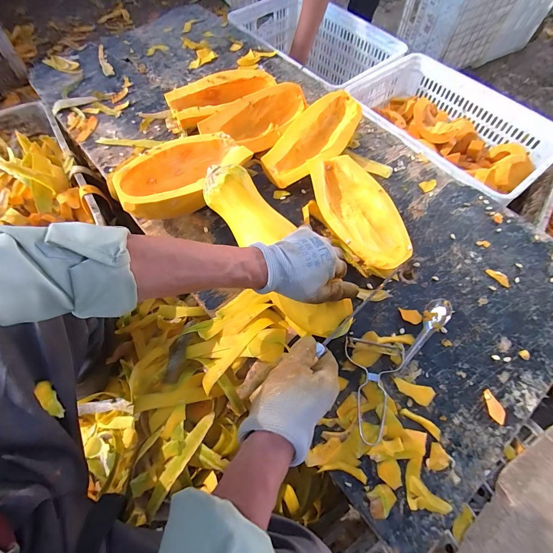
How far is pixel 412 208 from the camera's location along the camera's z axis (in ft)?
2.064

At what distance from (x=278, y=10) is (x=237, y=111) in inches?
28.88

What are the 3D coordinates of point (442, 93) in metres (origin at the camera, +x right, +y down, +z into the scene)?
(0.518, -0.569, 0.940)

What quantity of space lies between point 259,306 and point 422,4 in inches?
58.64

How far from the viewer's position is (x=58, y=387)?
0.409 m

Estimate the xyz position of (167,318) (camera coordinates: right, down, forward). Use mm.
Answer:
(-252, 97, 698)

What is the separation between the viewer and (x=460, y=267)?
1.845ft

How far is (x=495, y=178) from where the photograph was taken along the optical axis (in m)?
0.787

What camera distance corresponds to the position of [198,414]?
500mm

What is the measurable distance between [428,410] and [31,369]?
553mm

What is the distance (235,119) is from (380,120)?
377 mm

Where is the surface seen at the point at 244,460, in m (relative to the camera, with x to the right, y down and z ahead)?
(-0.027, 0.155, 0.255)

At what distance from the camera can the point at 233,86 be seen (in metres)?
0.712

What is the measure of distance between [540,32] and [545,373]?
1.861 metres

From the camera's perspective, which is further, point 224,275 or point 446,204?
point 446,204

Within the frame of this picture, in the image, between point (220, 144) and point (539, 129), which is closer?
point (220, 144)

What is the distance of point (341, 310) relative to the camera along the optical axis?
1.382ft

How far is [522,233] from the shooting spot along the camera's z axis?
59.9 cm

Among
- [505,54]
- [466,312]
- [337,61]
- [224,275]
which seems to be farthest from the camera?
[505,54]

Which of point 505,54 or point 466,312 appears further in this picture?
point 505,54

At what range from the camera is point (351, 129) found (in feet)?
2.143

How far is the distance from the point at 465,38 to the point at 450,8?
12.5cm

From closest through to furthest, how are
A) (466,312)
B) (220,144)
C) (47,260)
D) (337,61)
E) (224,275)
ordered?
1. (47,260)
2. (224,275)
3. (466,312)
4. (220,144)
5. (337,61)
